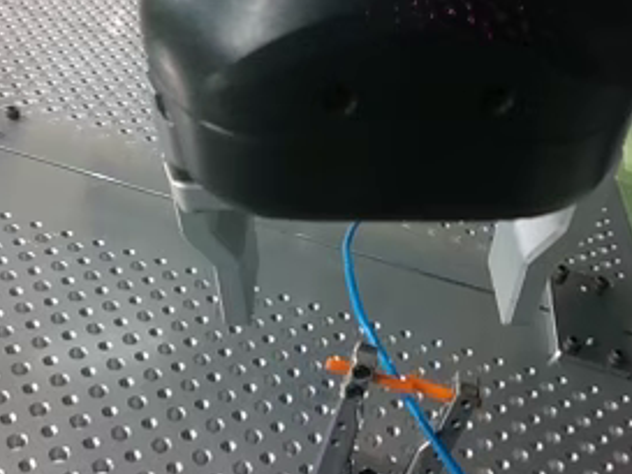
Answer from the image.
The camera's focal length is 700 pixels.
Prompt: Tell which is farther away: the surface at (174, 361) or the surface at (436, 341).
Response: the surface at (436, 341)

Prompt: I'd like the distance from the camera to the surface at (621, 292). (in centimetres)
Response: roughly 52.6 cm

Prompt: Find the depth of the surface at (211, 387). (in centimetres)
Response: roughly 36.5 cm

